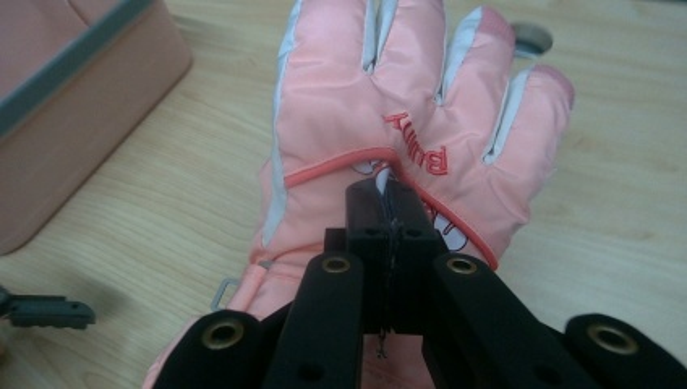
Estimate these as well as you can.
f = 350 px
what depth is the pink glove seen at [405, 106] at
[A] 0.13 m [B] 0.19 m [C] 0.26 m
A
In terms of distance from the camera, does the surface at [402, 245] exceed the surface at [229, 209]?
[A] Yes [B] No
B
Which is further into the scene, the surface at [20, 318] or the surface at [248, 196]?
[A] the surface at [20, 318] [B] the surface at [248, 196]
B
